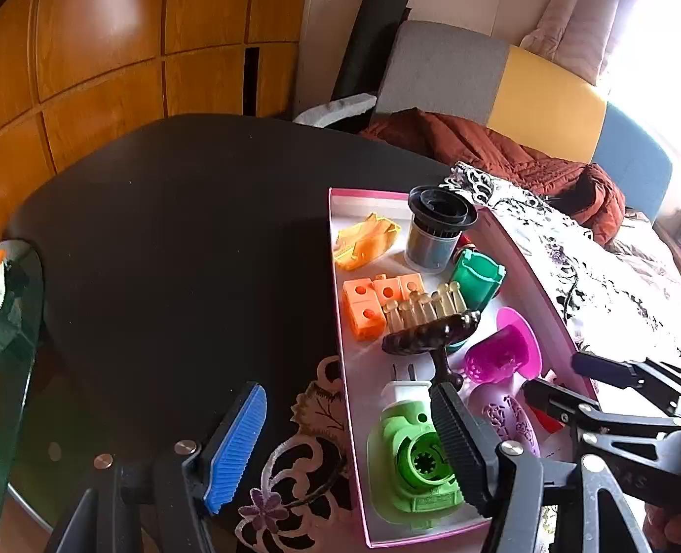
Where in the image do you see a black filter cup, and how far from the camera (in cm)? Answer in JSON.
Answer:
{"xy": [436, 230], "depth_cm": 22.7}

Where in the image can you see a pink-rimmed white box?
(350, 405)

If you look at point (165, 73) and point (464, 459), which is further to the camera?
point (165, 73)

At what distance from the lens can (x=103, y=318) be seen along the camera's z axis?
197 mm

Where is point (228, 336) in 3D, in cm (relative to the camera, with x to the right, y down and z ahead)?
(-7.9, 4.1, 20.2)

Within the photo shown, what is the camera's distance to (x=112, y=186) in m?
0.347

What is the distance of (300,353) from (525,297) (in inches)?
8.38

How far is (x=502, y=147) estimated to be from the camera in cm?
70.9

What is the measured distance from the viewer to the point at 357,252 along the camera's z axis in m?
0.249

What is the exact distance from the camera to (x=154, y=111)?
664mm

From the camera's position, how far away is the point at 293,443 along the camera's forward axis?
152 mm

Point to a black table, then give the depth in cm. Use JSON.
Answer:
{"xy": [182, 217], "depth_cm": 29.7}

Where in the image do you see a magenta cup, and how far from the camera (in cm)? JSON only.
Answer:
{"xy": [503, 350], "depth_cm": 17.4}

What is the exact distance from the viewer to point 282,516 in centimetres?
12.3

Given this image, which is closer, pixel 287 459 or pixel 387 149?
pixel 287 459

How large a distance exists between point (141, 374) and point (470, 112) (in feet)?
3.404

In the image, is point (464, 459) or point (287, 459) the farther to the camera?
point (287, 459)

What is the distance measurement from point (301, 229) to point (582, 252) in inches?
16.63

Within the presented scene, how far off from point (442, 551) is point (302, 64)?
5.262 feet

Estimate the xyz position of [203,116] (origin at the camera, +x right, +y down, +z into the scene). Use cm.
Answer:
(-31.8, -38.0, 58.5)

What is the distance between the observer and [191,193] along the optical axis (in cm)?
33.5
